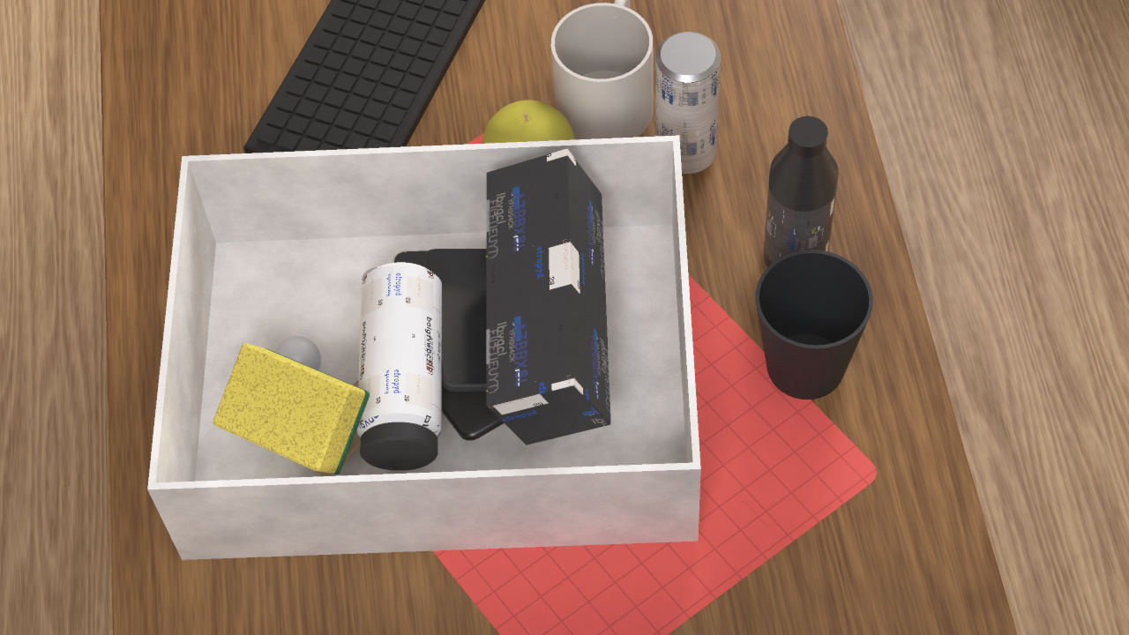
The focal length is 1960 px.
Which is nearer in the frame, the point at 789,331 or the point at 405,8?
the point at 789,331

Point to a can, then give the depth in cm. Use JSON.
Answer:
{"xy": [689, 97], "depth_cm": 159.9}

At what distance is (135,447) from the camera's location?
1.574 metres

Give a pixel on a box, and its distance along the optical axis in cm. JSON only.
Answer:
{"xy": [546, 299], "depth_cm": 146.1}

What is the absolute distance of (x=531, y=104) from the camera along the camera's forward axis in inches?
65.08

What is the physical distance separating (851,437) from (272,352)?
1.507 feet

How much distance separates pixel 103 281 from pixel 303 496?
3.614 ft

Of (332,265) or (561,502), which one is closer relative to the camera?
(561,502)

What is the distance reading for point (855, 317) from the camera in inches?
60.58

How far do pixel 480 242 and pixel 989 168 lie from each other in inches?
40.57

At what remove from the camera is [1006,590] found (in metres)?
2.178

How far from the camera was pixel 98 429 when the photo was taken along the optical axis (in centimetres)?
233.6

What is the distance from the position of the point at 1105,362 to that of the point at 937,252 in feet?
0.802

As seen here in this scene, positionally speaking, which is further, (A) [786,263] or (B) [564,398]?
(A) [786,263]

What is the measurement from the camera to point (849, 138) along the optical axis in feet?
5.603

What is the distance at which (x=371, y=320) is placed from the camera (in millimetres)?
1501

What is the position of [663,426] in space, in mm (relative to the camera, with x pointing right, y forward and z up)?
(79, 1560, -87)

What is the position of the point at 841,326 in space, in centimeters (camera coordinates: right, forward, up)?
(22.2, 156.7, -0.7)

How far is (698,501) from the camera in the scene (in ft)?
4.762
